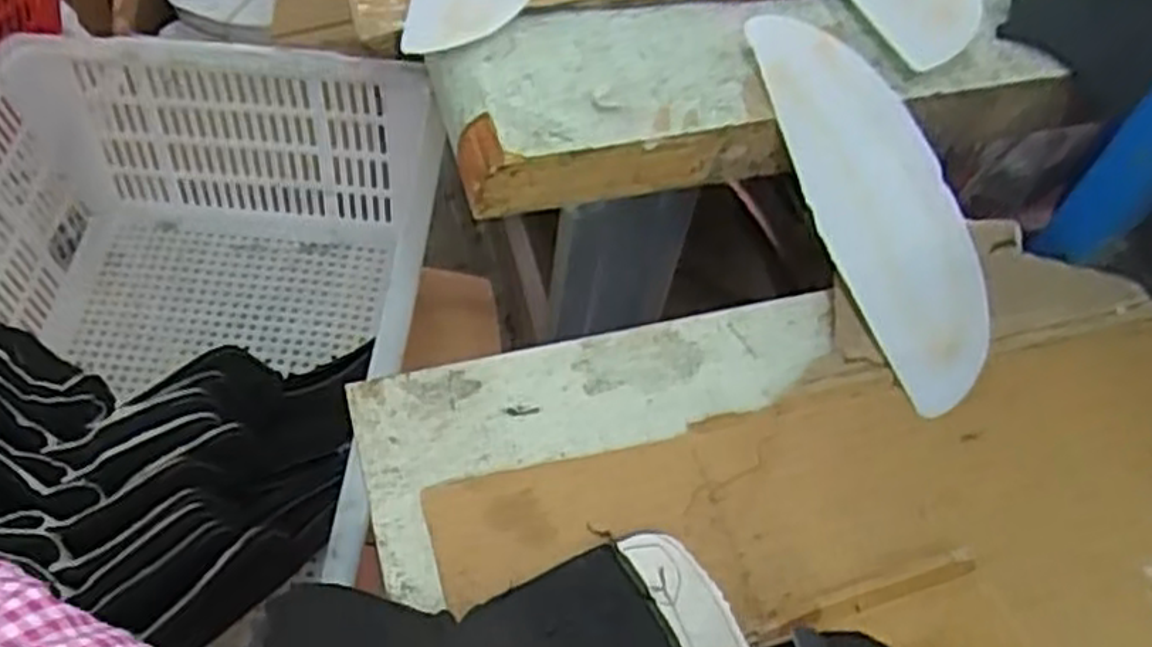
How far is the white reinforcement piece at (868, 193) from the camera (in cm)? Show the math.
Edges: (778, 15), (958, 404)
Actual size ≈ 22.0 cm
Size in pixels = sqrt((958 - 778)^2 + (404 - 15)^2) = 429 px
Focal length ≈ 950 px
Distance = focal length * actual size / size in pixels = 950 * 22.0 / 429 = 48.7 cm
